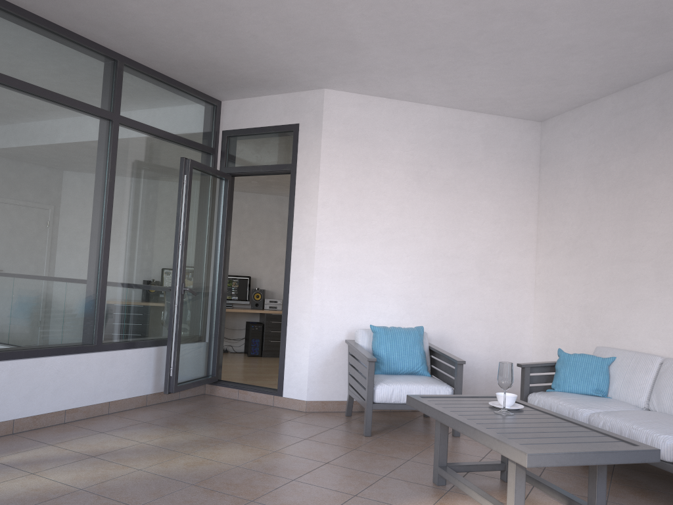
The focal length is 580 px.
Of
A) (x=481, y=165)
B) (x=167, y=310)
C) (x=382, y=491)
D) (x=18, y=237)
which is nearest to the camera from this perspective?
(x=382, y=491)

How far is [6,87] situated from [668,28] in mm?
4372

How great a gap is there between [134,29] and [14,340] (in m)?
2.36

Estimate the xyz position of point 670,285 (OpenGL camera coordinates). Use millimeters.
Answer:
(2461, -244, -4292)

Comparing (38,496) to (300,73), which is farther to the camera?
(300,73)

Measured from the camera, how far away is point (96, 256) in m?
4.60

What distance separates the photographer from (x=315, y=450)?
3993mm

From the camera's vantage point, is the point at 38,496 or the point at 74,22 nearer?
the point at 38,496

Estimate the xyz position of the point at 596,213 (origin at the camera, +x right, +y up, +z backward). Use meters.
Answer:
(2.27, 0.34, -5.08)

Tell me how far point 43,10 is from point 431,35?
2.67m

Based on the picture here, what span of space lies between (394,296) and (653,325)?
83.3 inches

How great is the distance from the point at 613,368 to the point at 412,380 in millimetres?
1519

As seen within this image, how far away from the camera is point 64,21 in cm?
416

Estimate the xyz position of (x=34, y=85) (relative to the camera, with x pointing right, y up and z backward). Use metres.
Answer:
(-2.11, 1.17, -4.08)

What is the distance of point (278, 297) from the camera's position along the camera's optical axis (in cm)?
1000

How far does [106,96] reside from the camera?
4641 millimetres

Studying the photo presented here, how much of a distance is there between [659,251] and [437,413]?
2.39 metres

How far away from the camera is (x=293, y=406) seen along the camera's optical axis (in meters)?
5.19

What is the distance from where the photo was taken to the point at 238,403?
534 cm

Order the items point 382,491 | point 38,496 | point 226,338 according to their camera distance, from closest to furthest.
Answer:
point 38,496 < point 382,491 < point 226,338

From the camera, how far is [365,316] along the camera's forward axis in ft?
17.4

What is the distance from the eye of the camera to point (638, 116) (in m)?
4.70

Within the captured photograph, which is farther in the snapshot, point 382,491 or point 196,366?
point 196,366
